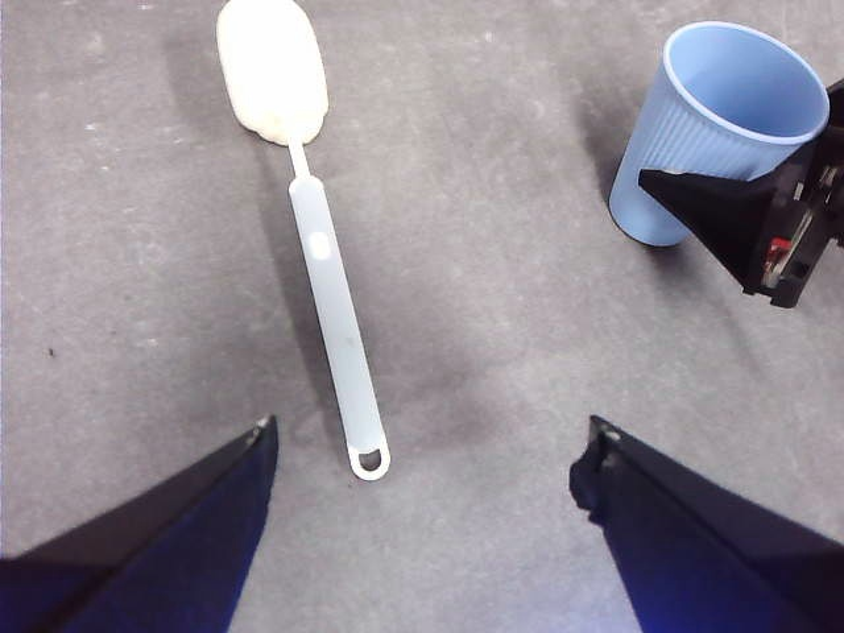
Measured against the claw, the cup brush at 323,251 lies left.
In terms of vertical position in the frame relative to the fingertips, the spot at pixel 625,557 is further down.
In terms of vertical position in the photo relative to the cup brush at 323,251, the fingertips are further down.
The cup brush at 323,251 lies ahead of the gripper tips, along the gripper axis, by 0.207 metres.
